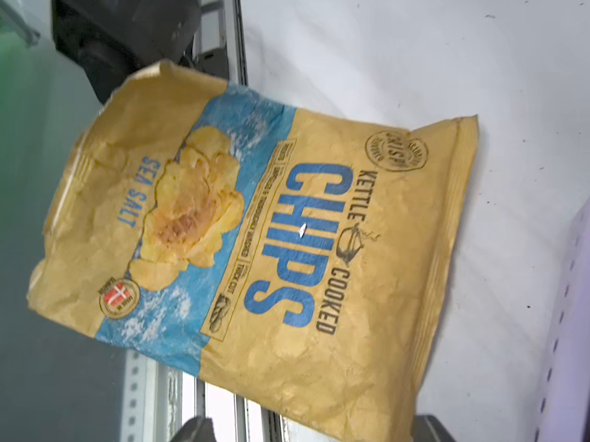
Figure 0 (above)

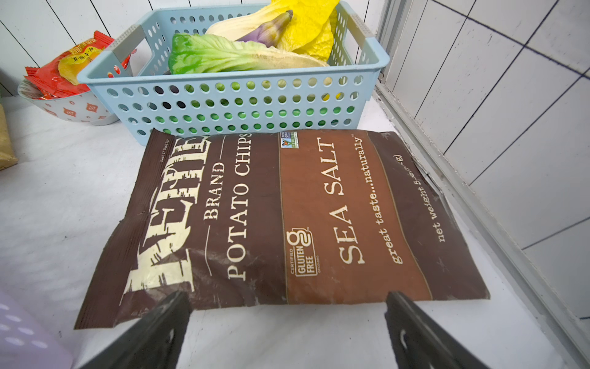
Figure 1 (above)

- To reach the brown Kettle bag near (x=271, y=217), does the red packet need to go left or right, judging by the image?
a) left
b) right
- b
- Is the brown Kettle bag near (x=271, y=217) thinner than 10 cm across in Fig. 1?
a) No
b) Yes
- a
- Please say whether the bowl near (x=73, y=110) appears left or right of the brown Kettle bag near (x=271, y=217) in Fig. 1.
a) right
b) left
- b
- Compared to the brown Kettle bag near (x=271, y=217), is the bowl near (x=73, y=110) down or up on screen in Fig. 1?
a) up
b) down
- a
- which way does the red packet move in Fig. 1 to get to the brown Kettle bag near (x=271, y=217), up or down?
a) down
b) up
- a
